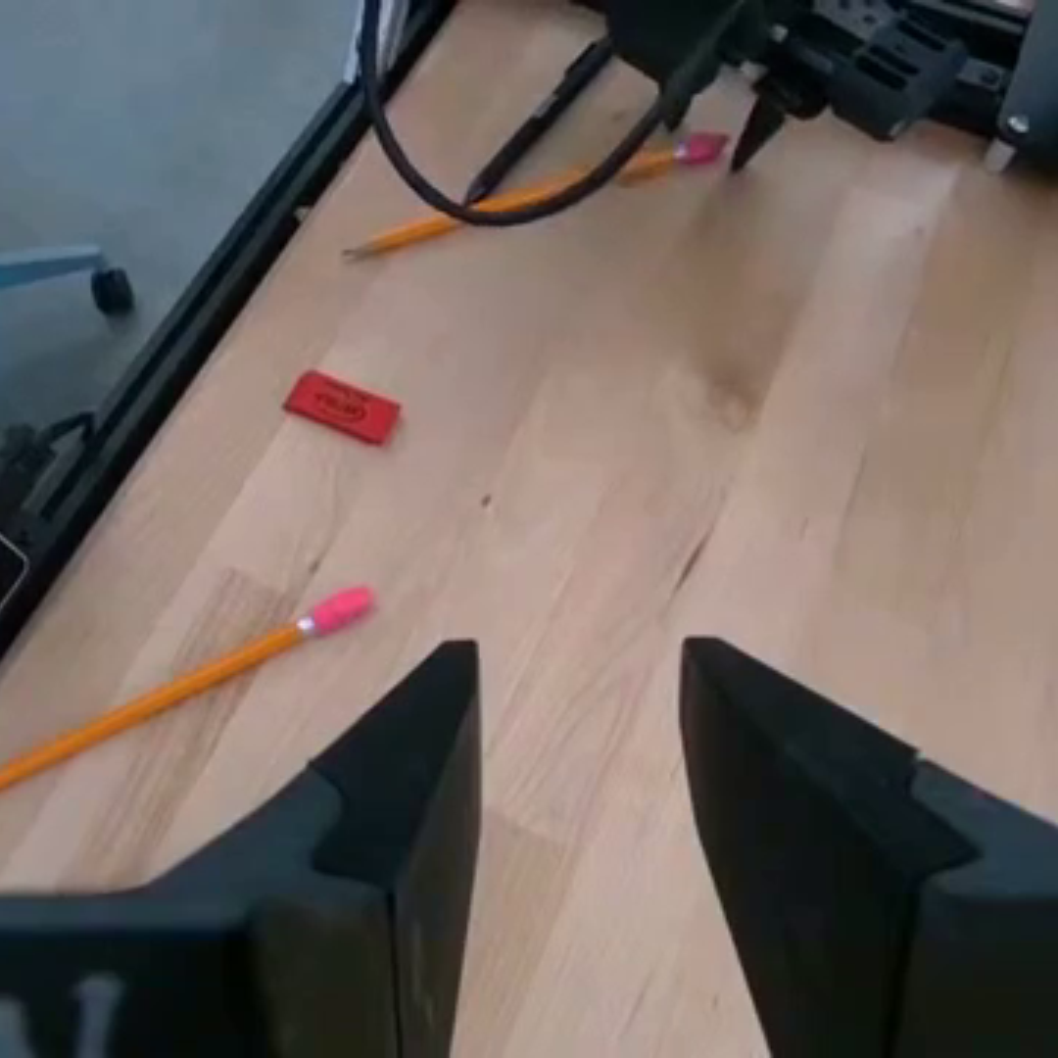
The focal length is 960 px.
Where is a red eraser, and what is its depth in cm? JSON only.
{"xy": [348, 409], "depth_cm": 41.8}
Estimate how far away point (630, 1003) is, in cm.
32.5
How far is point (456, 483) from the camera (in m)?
0.41
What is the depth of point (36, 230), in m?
1.51
